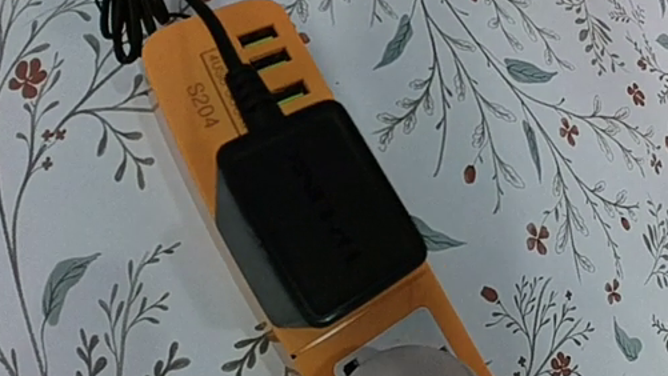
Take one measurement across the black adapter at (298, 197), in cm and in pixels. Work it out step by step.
Physical size ~ 3.4 cm
Endpoints: (260, 130), (361, 306)
Apparent size = sqrt((361 - 260)**2 + (306 - 130)**2) = 203 px
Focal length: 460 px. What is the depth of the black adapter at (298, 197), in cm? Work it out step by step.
Depth = focal length * physical size / apparent size = 460 * 3.4 / 203 = 7.7 cm
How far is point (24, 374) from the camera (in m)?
0.10
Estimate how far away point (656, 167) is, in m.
0.25
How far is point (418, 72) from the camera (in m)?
0.19
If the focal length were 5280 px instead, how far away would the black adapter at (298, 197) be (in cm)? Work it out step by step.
Depth = focal length * physical size / apparent size = 5280 * 3.4 / 203 = 88.4 cm
